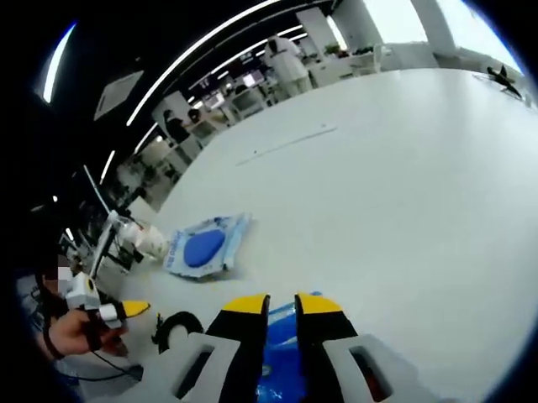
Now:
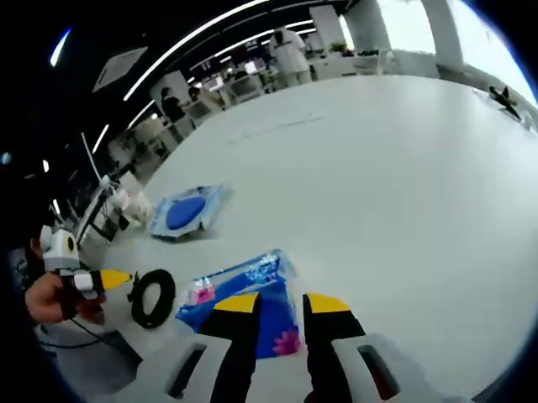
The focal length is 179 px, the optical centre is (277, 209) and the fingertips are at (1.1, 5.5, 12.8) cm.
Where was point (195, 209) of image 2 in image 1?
[215, 245]
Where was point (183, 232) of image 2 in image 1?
[205, 273]
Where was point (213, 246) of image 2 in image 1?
[241, 288]
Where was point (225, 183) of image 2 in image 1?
[245, 214]
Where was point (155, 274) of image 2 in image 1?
[179, 317]
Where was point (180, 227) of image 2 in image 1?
[200, 265]
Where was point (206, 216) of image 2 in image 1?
[228, 255]
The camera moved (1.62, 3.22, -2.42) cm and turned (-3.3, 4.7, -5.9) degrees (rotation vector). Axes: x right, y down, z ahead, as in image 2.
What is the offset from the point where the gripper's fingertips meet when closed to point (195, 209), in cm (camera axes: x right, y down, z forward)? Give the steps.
Match in image 1: (215, 245)
Lens distortion: too large to triangulate
Estimated depth ≈ 29.6 cm
Right of the camera ≈ -14.6 cm
Down from the camera ≈ 0.0 cm
From the fingertips = (right, down, depth) - fingertips = (-14.6, 0.0, 29.6) - (1.1, 5.5, 12.8) = (-15.7, -5.5, 16.8) cm
Would closing now pinch that exact spot? no
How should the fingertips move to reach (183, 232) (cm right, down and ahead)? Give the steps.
Match in image 1: (205, 273)
Lens distortion: too large to triangulate
Estimated depth ≈ 26.3 cm
Right of the camera ≈ -15.3 cm
Down from the camera ≈ 3.8 cm
From the fingertips = (right, down, depth) - fingertips = (-15.3, 3.8, 26.3) - (1.1, 5.5, 12.8) = (-16.4, -1.7, 13.5) cm
Would closing now pinch that exact spot? no
